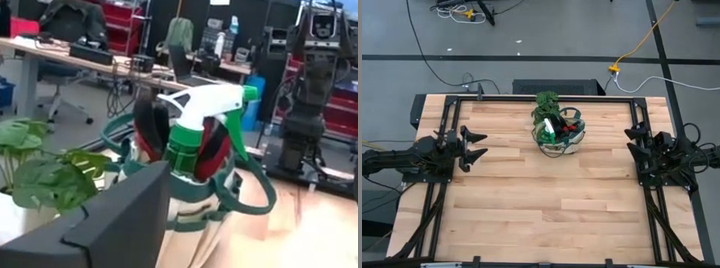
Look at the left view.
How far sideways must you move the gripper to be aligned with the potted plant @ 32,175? Left by 20.2 cm.
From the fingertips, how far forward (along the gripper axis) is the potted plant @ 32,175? 20.1 cm.
